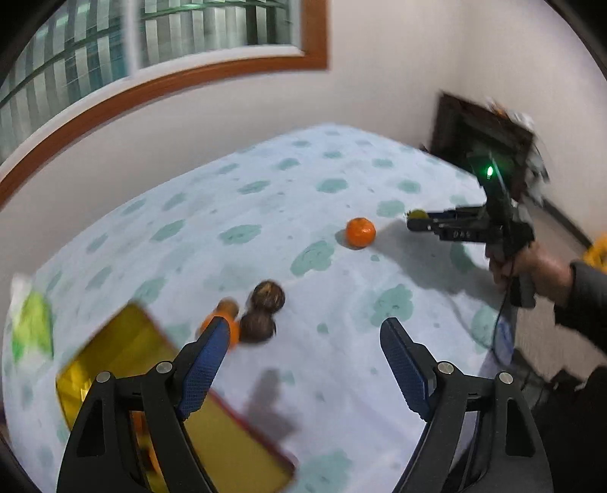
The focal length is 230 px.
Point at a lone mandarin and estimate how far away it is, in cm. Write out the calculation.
Location: (360, 232)
Opposite edges: (343, 233), (376, 233)
Size in pixels = 376 - 343 = 33 px
Actual size ≈ 4.4 cm
Depth = focal length · actual size / size in pixels = 230 · 4.4 / 33 = 30.7 cm
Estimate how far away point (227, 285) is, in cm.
27.6
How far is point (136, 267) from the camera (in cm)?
29.7
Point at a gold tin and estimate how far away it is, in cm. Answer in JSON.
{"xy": [114, 353], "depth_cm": 19.1}
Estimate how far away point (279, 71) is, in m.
0.676
